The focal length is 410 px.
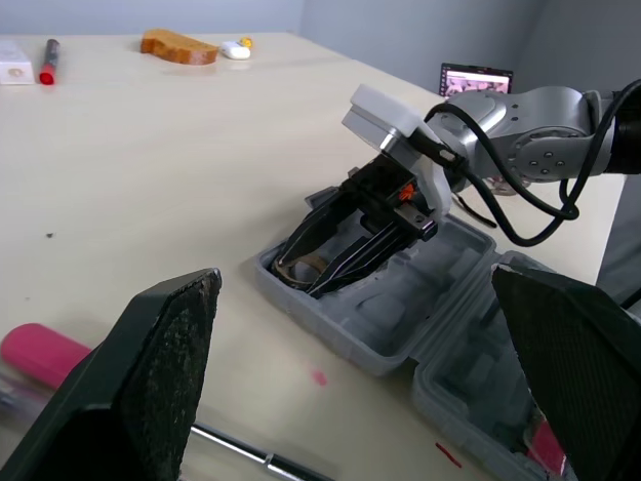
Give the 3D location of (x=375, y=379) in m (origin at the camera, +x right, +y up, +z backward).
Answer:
(0.032, -0.081, -0.233)

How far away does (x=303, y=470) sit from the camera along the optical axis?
18.2cm

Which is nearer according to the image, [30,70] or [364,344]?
[364,344]

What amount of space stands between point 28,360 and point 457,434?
0.696 feet

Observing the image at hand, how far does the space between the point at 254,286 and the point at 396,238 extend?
0.099 metres

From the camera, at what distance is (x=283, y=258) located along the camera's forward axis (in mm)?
269

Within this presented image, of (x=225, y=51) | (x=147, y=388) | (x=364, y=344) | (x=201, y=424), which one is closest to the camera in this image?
(x=147, y=388)

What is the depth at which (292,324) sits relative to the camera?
9.94 inches

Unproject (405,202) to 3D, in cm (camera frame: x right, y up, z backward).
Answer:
(5.5, 2.4, -25.9)

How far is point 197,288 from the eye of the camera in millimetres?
87

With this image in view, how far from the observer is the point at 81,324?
0.733ft

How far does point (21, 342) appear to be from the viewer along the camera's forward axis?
19.2cm

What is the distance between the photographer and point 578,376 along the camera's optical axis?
0.070 m

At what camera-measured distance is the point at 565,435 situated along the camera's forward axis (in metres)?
0.074

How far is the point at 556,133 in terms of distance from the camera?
10.08 inches

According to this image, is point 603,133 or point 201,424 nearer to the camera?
point 201,424

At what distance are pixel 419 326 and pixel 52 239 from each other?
0.829 feet

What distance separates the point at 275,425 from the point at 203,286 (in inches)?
5.35

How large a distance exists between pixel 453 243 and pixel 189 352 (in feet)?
1.000

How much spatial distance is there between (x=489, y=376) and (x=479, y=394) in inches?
0.64

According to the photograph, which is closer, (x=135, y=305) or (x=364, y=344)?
(x=135, y=305)

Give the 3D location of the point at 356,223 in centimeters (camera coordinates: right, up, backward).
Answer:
(2.8, 1.3, -30.7)

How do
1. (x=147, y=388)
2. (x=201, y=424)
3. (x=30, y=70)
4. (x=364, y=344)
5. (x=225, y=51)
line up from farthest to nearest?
(x=225, y=51), (x=30, y=70), (x=364, y=344), (x=201, y=424), (x=147, y=388)
